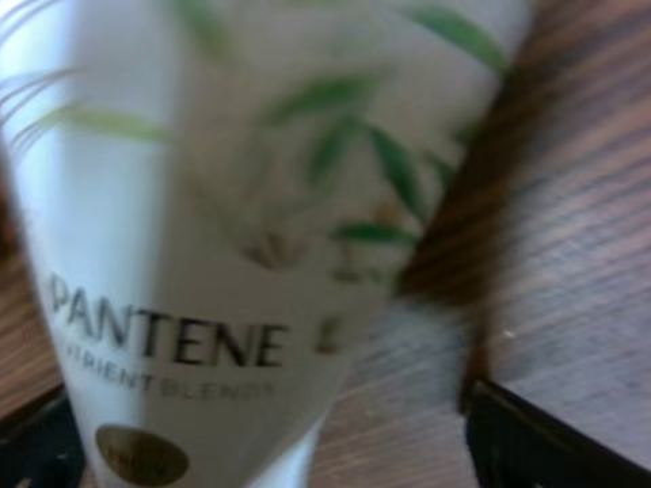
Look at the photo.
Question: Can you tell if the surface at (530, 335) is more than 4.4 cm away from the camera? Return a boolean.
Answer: True

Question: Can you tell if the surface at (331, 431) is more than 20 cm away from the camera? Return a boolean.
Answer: False

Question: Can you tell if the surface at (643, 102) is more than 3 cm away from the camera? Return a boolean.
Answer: True

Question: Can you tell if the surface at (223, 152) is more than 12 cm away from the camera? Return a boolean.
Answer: False

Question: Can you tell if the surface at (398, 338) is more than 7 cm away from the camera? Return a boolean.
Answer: True

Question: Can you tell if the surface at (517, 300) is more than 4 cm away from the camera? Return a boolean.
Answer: True

